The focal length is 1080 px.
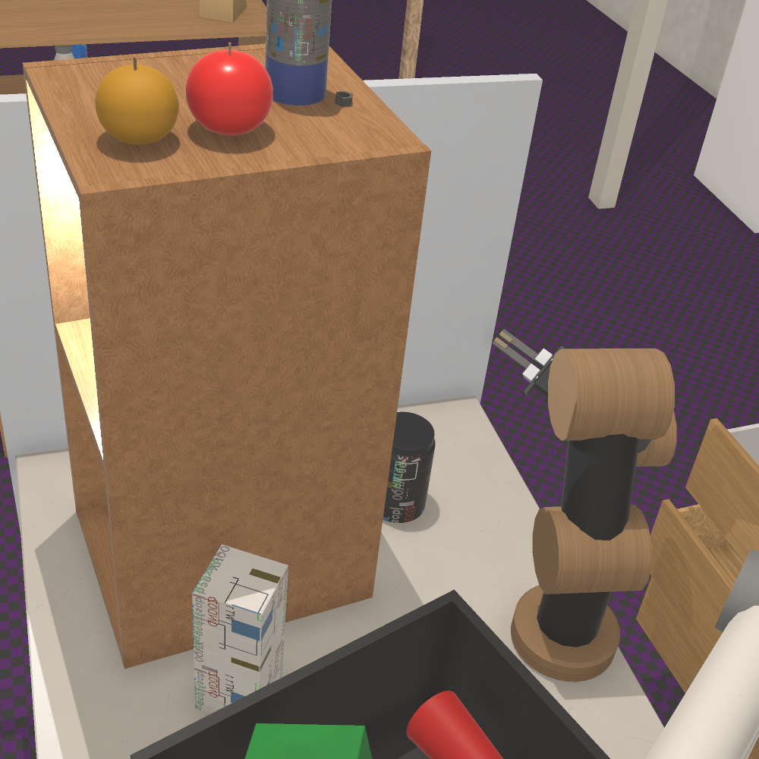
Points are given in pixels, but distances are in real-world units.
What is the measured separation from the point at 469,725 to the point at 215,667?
28.0 cm

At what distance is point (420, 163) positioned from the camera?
994 mm

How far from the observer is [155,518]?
3.713ft

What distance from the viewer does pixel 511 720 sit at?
113.9 centimetres

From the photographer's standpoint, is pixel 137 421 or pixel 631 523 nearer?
pixel 137 421

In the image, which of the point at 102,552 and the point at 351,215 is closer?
the point at 351,215

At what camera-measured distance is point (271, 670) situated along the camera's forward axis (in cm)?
119.9

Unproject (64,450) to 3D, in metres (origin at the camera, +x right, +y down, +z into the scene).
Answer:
(-0.446, 0.101, 1.536)

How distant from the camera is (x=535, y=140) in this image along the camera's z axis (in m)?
3.917

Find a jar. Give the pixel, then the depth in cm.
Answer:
[409, 468], 141.3 cm

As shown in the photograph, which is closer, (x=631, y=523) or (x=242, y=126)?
(x=242, y=126)

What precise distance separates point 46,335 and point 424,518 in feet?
1.842

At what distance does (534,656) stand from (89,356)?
0.628 meters

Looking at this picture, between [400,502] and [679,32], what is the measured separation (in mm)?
3682

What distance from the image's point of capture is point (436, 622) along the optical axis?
117.1 centimetres

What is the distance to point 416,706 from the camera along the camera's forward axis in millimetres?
1254

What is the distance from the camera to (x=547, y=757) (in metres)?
1.103

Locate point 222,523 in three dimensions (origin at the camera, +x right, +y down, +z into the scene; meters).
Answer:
(-0.171, 0.157, 1.178)
